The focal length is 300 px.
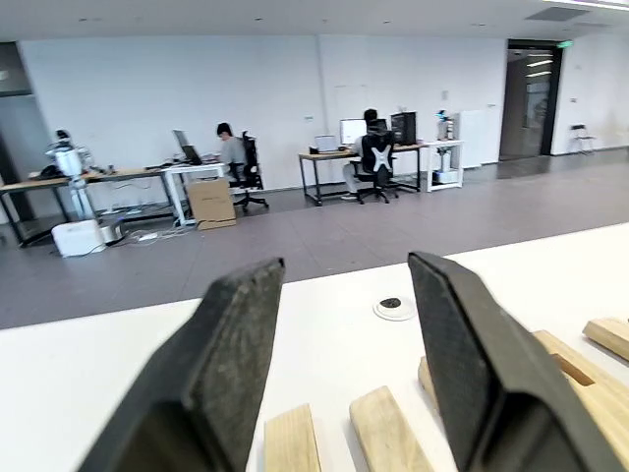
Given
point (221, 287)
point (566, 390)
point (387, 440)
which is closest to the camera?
point (566, 390)

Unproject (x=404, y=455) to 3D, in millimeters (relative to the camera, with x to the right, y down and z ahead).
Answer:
(50, 145, 211)

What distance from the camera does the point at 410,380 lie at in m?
0.294

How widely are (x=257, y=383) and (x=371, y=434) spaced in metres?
0.196

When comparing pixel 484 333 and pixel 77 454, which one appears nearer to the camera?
pixel 484 333

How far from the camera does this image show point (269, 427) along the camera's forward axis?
241 millimetres

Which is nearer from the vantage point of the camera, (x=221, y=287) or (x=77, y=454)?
(x=221, y=287)

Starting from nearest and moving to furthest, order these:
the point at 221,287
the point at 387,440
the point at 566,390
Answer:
the point at 566,390, the point at 221,287, the point at 387,440

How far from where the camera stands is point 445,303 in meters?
0.068

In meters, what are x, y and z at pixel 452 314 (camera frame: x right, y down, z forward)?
(0.026, 0.014, 0.065)

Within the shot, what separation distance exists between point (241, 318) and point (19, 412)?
0.394 metres

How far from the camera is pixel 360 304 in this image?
1.413 feet

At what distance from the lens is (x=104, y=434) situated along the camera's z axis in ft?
0.164

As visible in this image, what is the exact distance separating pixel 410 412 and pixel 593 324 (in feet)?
0.739

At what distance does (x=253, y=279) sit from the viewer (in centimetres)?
7.5

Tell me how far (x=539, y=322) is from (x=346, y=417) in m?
0.260

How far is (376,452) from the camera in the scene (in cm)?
21.7

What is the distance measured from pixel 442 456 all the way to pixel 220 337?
23.4cm

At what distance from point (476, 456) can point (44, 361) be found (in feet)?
1.615

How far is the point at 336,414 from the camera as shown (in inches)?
10.29

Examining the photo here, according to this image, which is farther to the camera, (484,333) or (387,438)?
(387,438)

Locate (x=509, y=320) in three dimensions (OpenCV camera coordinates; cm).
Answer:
(3.6, 1.4, 6.2)

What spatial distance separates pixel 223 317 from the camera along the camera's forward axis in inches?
2.47
